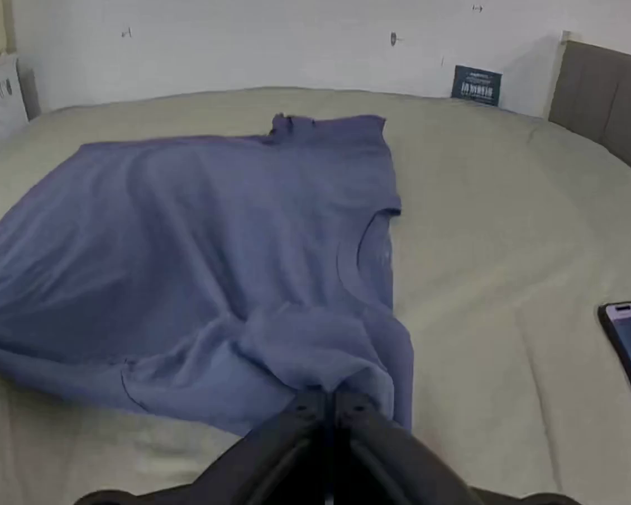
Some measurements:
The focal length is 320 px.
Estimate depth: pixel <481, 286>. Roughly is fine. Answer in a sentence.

Looking through the camera, pixel <481, 286> is about 26 cm away.

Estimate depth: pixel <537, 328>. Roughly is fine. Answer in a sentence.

Looking through the camera, pixel <537, 328> is about 22 cm away.

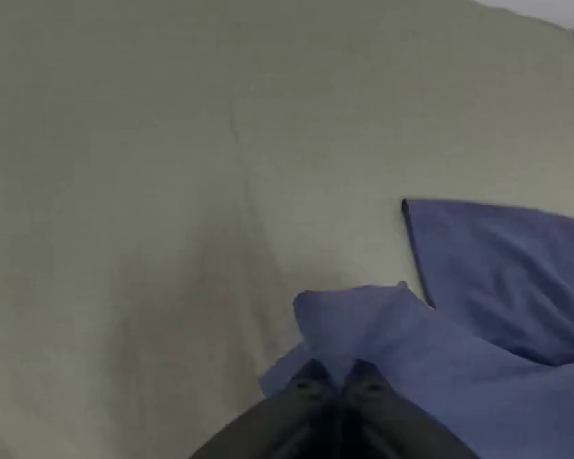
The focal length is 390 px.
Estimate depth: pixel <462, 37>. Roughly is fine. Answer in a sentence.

Looking through the camera, pixel <462, 37> is about 54 cm away.

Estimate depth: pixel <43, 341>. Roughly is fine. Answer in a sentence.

Looking through the camera, pixel <43, 341> is about 21 cm away.

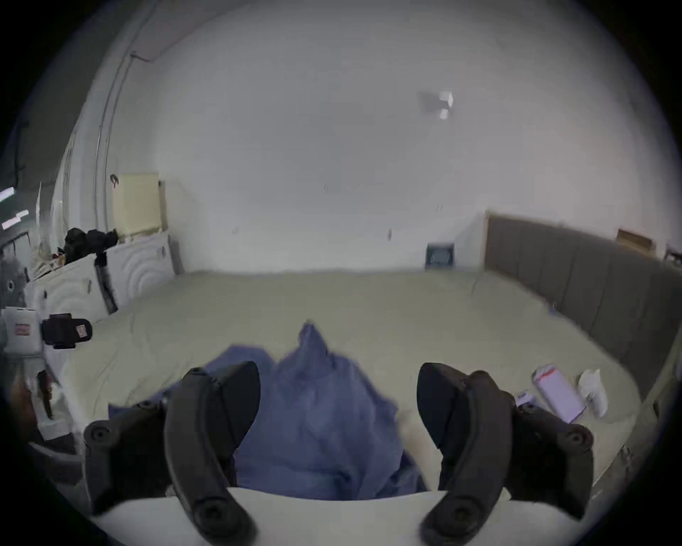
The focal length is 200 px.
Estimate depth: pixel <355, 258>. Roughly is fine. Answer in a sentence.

Looking through the camera, pixel <355, 258> is about 116 cm away.

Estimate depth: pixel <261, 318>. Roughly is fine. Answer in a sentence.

Looking through the camera, pixel <261, 318> is about 62 cm away.

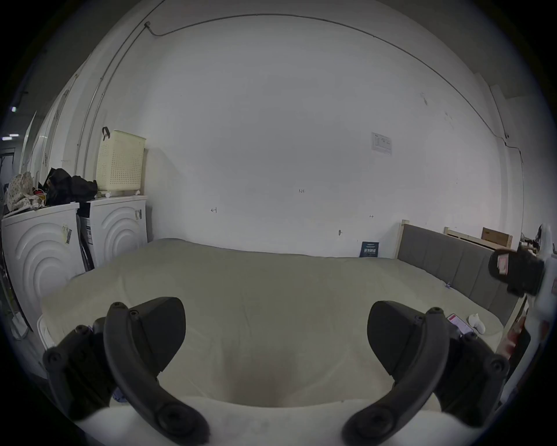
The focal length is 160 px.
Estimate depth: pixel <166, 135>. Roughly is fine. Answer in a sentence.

Looking through the camera, pixel <166, 135> is about 107 cm away.

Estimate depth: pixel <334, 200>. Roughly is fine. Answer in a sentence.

Looking through the camera, pixel <334, 200> is about 119 cm away.

